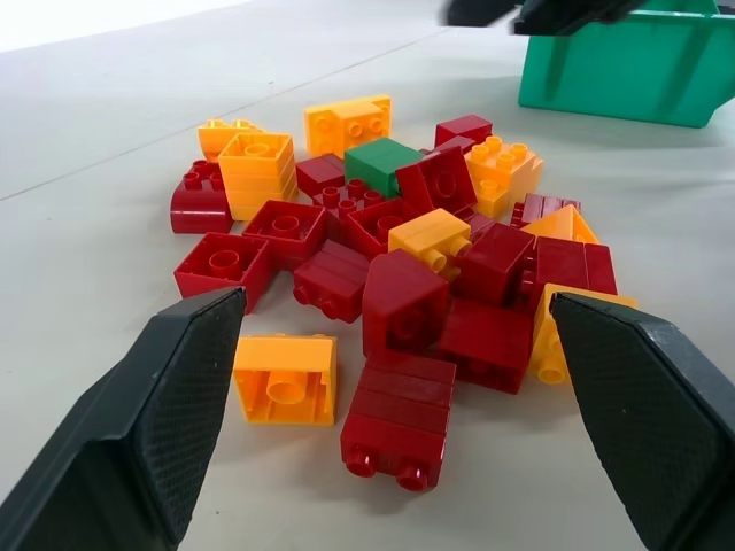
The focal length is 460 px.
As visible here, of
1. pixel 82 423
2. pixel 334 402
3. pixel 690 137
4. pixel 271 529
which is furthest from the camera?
pixel 690 137

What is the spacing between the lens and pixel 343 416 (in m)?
0.15

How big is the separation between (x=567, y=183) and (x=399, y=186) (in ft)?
0.43

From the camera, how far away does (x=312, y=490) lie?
135mm

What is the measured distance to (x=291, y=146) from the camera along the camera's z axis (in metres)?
0.24

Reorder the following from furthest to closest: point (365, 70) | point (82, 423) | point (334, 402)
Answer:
1. point (365, 70)
2. point (334, 402)
3. point (82, 423)

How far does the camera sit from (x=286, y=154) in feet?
0.77

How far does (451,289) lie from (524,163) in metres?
0.10

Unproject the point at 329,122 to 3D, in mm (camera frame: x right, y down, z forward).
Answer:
(-24, -97, 283)

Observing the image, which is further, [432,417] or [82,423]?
[432,417]

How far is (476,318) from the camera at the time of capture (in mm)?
171

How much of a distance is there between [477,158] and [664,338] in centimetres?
18.1

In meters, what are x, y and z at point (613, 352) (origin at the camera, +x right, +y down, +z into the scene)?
(0.043, 0.013, 0.079)

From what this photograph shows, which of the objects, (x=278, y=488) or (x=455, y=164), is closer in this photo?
(x=278, y=488)

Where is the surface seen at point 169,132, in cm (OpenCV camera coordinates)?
(-15.2, -11.1, 34.4)

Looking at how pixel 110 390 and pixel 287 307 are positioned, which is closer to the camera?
pixel 110 390

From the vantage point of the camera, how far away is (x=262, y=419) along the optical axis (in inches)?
5.96

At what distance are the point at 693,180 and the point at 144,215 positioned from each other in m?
0.34

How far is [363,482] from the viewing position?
0.452ft

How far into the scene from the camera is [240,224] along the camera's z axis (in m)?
0.24

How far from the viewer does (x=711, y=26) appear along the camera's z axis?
0.30 metres

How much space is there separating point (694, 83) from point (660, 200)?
0.418ft

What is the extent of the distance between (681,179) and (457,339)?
23.2cm
